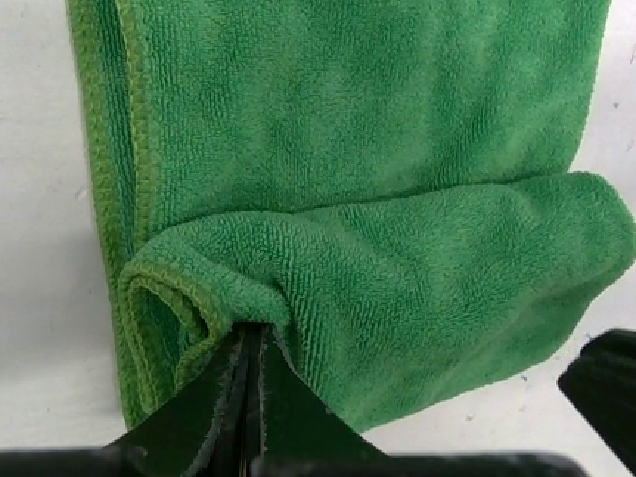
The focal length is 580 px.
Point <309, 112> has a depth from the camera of 153 mm.
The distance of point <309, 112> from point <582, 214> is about 88 mm.
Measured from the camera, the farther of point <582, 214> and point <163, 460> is point <582, 214>.
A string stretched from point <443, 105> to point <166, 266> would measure 93 mm.
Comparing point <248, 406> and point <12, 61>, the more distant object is point <12, 61>.
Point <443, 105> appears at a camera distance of 168 mm.
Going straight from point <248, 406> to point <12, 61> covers 98 mm.
